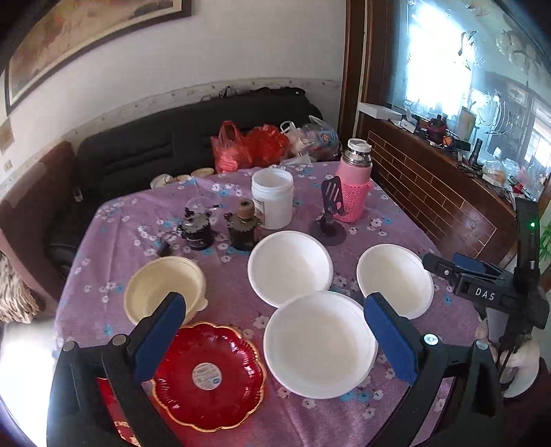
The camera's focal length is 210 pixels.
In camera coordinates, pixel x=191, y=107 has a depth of 117.2 centimetres.
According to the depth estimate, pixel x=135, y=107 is 109.9 centimetres from the camera.
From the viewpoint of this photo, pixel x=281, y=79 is 133.8 centimetres away.
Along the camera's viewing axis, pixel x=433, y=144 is 75.4 centimetres out.
